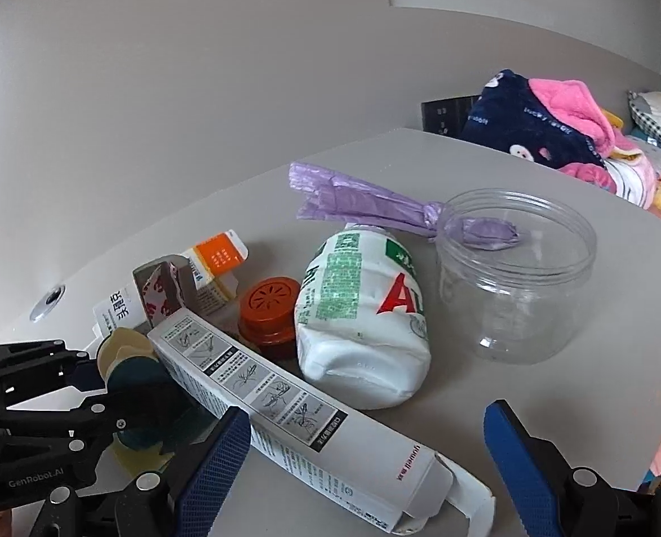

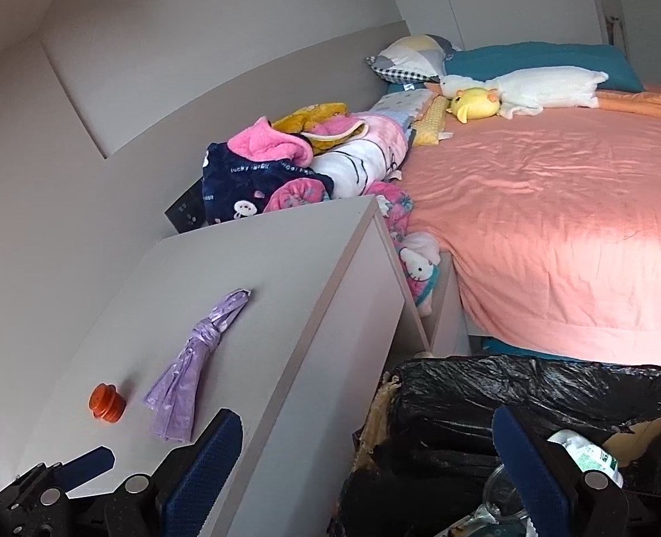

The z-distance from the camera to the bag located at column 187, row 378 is 27.6 cm.
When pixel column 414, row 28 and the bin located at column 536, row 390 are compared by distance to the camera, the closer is the bin located at column 536, row 390.
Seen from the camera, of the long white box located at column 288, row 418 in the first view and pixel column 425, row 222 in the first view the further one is pixel column 425, row 222 in the first view.
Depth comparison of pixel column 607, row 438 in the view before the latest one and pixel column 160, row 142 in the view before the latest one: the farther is pixel column 160, row 142 in the view before the latest one.
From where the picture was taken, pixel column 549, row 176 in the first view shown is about 32.2 cm away.
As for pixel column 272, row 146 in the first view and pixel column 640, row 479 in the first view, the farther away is pixel column 272, row 146 in the first view.
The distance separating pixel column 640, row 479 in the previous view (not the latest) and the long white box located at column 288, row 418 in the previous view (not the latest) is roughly 15.8 cm.
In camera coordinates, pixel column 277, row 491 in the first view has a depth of 12.6 cm.
